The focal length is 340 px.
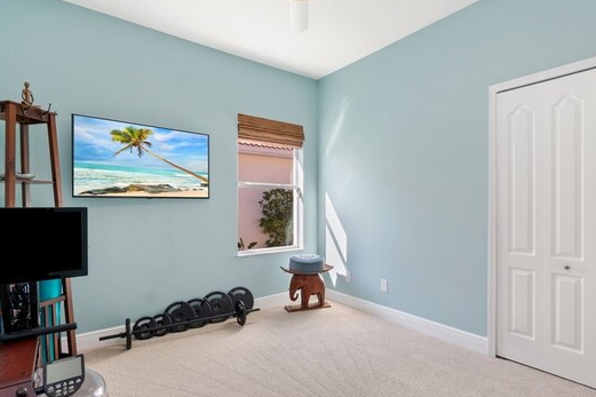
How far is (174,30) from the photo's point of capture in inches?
128

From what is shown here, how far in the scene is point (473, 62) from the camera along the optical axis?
2.80 meters

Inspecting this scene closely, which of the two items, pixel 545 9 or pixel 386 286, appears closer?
pixel 545 9

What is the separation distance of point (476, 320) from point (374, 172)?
1.74 meters

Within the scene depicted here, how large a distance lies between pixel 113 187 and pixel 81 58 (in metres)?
1.08

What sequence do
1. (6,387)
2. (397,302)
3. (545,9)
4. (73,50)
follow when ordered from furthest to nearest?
(397,302) → (73,50) → (545,9) → (6,387)

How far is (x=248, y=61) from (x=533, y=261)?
133 inches

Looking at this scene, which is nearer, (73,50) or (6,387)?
(6,387)

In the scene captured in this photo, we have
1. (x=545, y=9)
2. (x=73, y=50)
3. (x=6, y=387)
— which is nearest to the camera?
(x=6, y=387)

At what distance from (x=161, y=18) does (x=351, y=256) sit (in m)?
3.06

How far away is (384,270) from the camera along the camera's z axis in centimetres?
351

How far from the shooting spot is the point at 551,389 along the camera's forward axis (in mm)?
2101

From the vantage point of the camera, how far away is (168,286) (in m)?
3.25

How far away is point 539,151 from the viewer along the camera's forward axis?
2.40 meters

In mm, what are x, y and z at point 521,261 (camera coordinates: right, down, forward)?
(1686, 478, 2474)

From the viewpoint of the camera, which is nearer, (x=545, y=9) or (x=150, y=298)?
(x=545, y=9)

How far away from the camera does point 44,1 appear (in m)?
2.76

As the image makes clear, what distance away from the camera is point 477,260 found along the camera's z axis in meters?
2.72

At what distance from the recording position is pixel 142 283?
3.11 m

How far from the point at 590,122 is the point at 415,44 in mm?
1664

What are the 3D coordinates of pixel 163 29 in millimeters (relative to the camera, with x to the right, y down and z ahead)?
(-1261, -1580, 3238)

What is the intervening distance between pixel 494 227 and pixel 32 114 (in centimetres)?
344

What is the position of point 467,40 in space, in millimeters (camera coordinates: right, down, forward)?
(1430, -1328, 2839)
